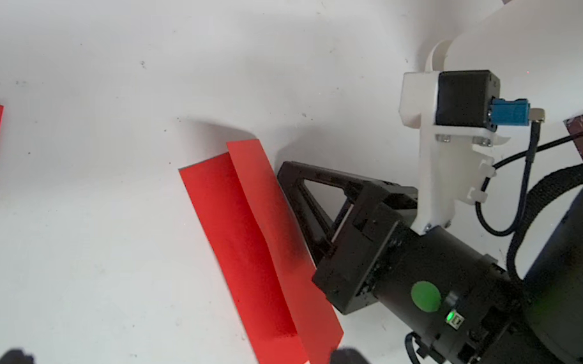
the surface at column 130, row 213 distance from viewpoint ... 0.272 metres
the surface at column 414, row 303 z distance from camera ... 0.271 metres
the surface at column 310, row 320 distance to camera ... 0.308 metres
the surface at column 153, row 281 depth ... 0.270 metres
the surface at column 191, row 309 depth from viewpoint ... 0.280 metres
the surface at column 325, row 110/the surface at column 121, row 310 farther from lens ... the surface at column 325, row 110
